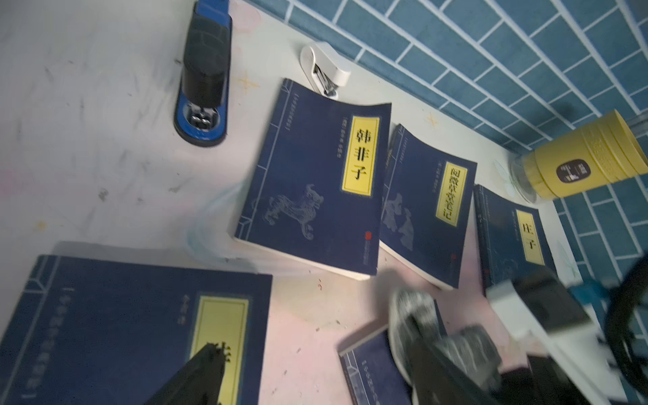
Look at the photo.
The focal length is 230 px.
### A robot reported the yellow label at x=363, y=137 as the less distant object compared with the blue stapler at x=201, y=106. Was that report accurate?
no

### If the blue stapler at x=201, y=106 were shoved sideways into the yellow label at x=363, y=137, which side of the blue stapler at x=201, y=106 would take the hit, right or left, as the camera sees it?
right

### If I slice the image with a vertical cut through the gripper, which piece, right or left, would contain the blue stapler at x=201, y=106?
left

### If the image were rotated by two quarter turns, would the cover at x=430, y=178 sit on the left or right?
left

